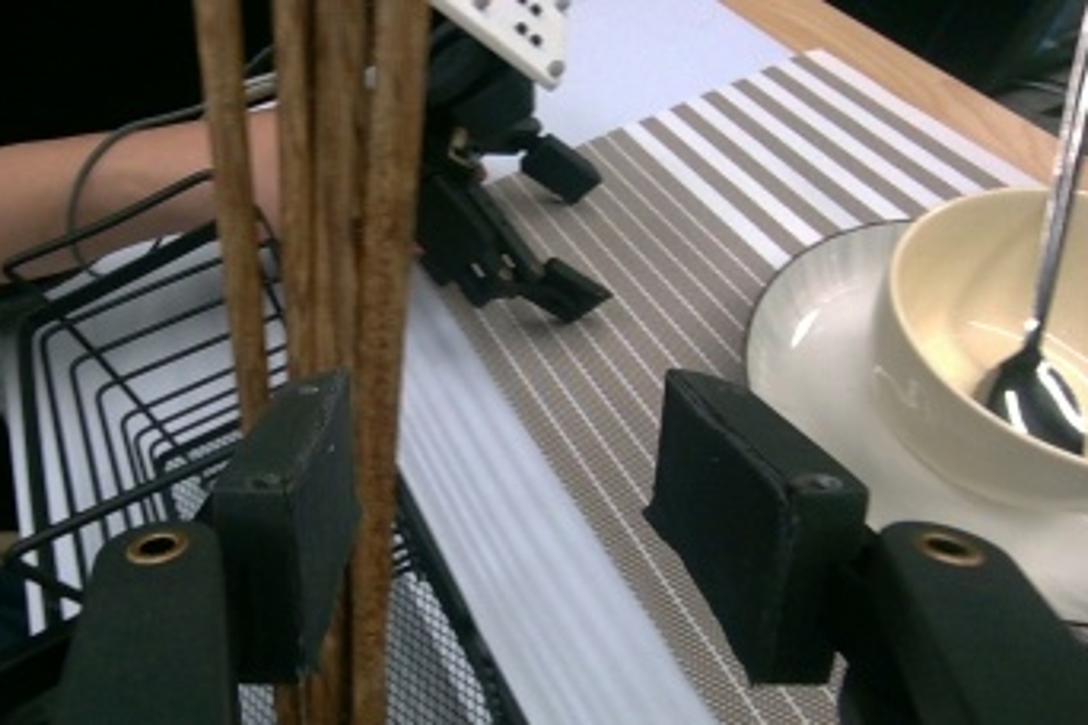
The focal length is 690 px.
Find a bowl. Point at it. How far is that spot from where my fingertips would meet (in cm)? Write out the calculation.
Where the fingertips would meet: at (504, 421), depth ≈ 11.2 cm
Bowl: at (955, 300), depth ≈ 28.4 cm
Forward = object depth - fingertip depth = 28.4 - 11.2 = 17.2 cm
Right of the fingertips ≈ 20.1 cm
Down from the fingertips ≈ -4.0 cm
Total distance = √(forward² + right² + down²) = √(17.2² + 20.1² + (-4.0)²) = 26.8 cm
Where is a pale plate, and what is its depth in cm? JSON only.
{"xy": [809, 354], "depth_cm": 30.0}
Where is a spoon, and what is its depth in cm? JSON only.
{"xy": [1029, 395], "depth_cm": 23.9}
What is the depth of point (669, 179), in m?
0.386
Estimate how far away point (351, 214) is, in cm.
11.4
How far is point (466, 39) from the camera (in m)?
0.252
